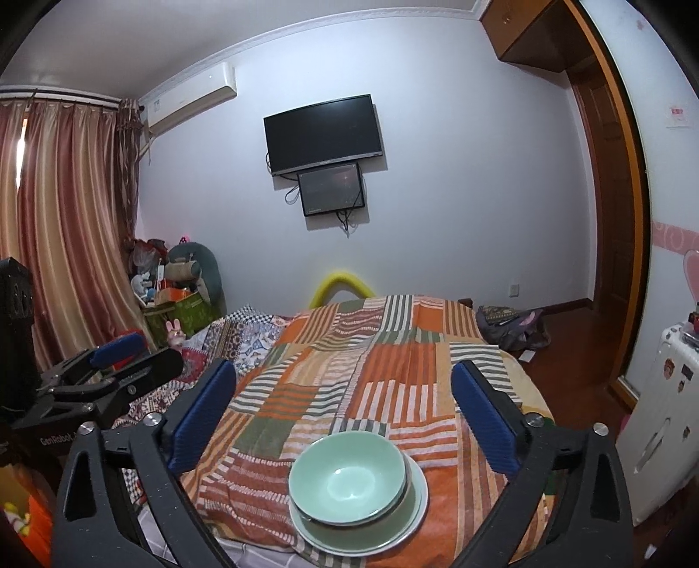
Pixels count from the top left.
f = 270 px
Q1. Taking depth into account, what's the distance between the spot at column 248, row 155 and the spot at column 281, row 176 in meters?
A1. 0.31

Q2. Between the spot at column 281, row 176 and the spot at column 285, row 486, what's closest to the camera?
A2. spot at column 285, row 486

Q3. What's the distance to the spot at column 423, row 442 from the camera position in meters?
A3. 0.37

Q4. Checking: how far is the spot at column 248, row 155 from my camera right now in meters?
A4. 1.67

